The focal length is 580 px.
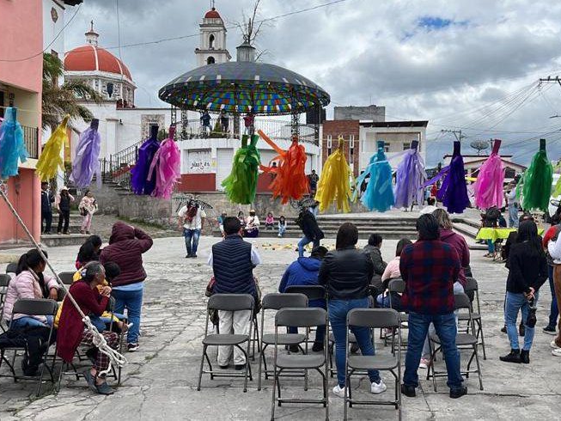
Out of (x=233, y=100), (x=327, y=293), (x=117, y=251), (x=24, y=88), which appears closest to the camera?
(x=327, y=293)

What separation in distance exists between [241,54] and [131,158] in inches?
960

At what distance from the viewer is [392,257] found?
1690 cm

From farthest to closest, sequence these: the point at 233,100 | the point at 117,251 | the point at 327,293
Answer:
the point at 233,100, the point at 117,251, the point at 327,293

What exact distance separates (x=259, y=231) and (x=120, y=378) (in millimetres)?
18813

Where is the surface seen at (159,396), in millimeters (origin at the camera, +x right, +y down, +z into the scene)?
(-1122, 1723, 5424)

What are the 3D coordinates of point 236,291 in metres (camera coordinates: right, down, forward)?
(-0.47, 0.87, 6.29)

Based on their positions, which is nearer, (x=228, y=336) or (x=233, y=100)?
(x=228, y=336)

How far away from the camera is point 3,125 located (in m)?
6.90

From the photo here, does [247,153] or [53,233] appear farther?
[53,233]

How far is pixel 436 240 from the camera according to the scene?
17.4 feet

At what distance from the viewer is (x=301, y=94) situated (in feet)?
30.7

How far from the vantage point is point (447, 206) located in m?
7.29

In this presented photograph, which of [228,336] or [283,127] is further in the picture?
[283,127]

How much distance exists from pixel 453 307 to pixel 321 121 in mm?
42135

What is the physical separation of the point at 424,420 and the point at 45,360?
3.51 m

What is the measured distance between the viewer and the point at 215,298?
600cm

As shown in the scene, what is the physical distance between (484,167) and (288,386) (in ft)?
12.4

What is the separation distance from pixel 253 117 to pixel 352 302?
4838 millimetres

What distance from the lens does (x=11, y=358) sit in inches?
262

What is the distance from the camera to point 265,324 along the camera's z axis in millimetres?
8241

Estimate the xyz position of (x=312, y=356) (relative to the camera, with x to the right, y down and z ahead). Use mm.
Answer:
(282, 1295, 5148)

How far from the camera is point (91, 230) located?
2376 cm
